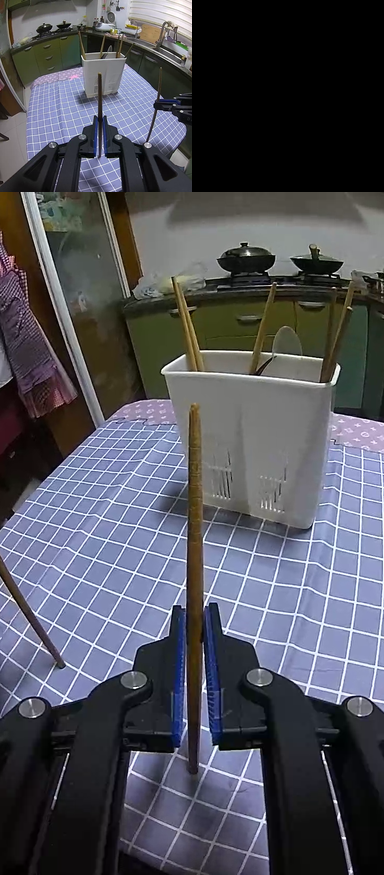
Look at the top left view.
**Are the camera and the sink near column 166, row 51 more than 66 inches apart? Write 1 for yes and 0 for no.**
0

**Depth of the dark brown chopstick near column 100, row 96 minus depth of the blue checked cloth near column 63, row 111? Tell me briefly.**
Depth difference is -8.1 inches.

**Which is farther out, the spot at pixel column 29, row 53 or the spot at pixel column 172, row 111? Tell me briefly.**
The spot at pixel column 29, row 53, it's more distant.

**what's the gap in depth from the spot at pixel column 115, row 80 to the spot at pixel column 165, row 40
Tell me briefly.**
Roughly 21.2 inches farther from the camera.

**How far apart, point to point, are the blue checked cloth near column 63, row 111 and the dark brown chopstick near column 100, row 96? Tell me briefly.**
I get 9.7 inches.

